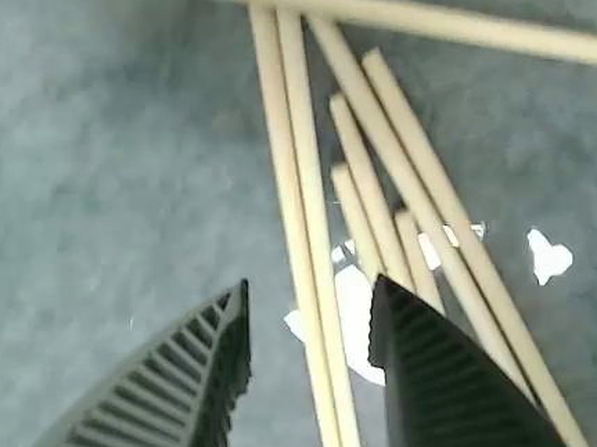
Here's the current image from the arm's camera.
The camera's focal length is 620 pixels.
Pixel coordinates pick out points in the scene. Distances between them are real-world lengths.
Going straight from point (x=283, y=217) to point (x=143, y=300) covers 5 cm.
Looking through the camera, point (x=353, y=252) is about 17 cm away.
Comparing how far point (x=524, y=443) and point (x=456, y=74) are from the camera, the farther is point (x=456, y=74).
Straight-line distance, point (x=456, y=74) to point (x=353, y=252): 5 cm.
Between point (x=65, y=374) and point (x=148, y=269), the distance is 4 cm.
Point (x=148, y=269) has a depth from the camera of 17 cm.
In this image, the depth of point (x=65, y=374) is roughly 19 cm.
